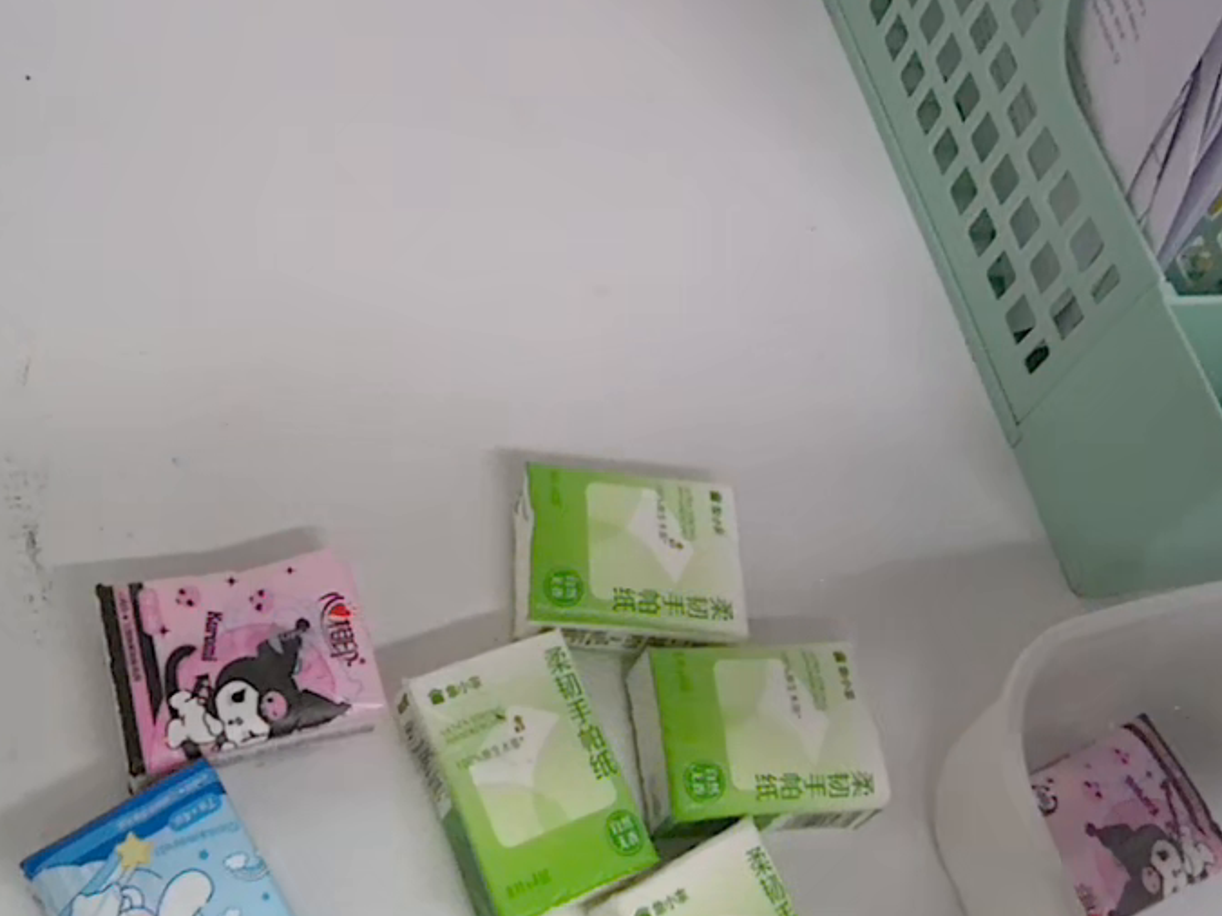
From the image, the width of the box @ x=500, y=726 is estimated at 2.2 in.
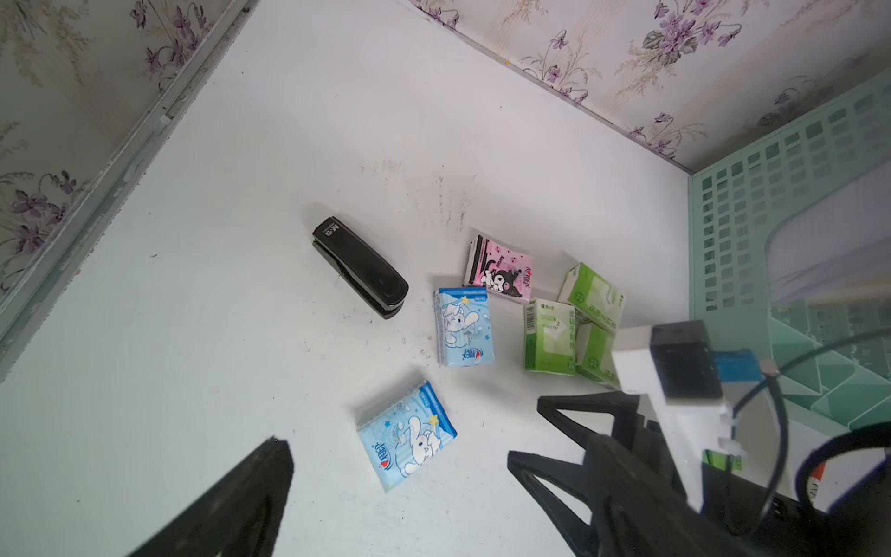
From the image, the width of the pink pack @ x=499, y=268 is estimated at 2.0 in.
